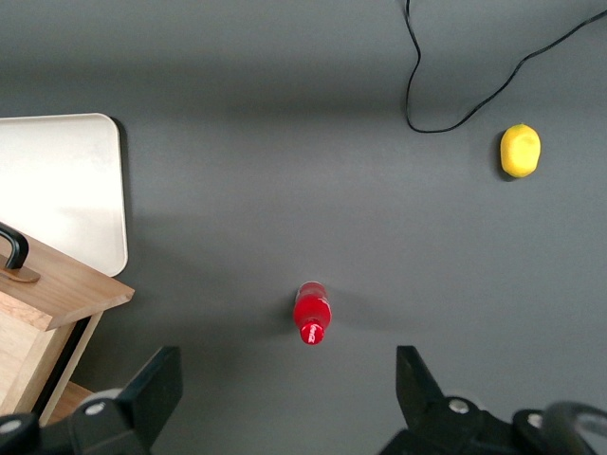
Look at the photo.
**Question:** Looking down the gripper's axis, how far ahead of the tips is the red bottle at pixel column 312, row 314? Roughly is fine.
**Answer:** Something like 30 centimetres.

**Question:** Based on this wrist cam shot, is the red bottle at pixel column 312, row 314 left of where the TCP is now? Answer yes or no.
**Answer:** no

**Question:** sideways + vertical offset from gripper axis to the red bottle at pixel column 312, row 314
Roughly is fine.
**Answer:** It's 1 centimetre to the right and 9 centimetres down in the gripper's frame.

